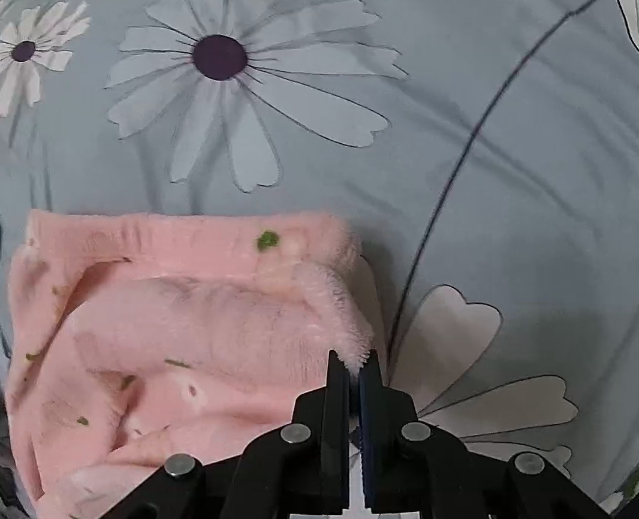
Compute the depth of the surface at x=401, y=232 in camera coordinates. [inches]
That's 7.0 in.

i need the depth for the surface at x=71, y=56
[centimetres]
27.4 cm.

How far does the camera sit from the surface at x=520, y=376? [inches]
6.2 in from the camera.

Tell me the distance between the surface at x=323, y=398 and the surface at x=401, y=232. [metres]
Approximately 0.106 m.

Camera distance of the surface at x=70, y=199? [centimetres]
Somewhere near 26.1 cm.

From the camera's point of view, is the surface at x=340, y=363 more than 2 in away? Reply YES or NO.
YES

